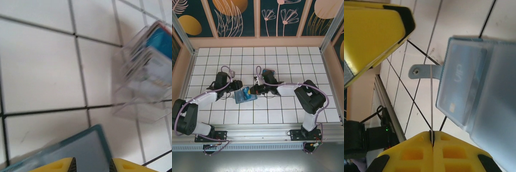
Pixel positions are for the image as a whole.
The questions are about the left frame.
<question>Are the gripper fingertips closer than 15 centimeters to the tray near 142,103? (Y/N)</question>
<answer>N</answer>
